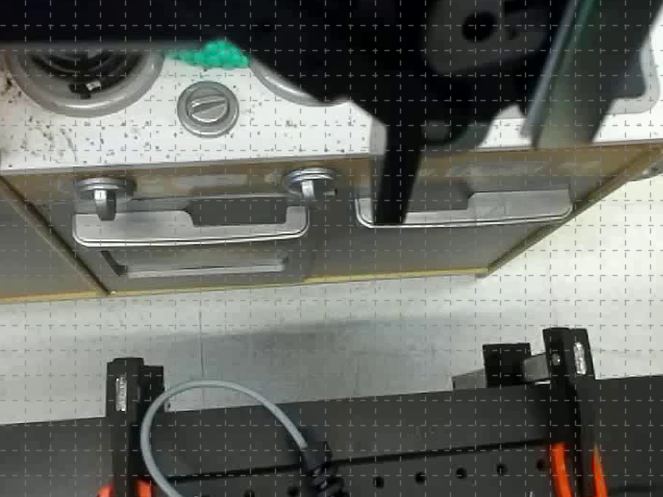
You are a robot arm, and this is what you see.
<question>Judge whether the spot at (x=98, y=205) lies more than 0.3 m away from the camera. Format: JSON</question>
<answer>{"estimate": true}</answer>
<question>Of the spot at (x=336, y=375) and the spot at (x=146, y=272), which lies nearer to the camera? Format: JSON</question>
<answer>{"estimate": "spot at (x=146, y=272)"}</answer>
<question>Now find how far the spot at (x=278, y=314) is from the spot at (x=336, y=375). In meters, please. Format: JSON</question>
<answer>{"estimate_m": 0.139}</answer>
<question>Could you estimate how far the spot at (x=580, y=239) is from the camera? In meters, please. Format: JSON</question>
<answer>{"estimate_m": 1.258}</answer>
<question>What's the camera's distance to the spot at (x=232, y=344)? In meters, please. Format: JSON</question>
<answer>{"estimate_m": 1.130}</answer>
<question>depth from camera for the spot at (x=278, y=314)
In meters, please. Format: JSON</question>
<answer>{"estimate_m": 1.151}</answer>
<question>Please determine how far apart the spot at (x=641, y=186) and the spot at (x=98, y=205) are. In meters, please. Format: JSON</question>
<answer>{"estimate_m": 1.031}</answer>
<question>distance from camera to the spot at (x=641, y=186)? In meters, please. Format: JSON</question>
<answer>{"estimate_m": 1.299}</answer>
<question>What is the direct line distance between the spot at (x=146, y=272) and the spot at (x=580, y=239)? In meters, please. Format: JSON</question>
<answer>{"estimate_m": 0.779}</answer>
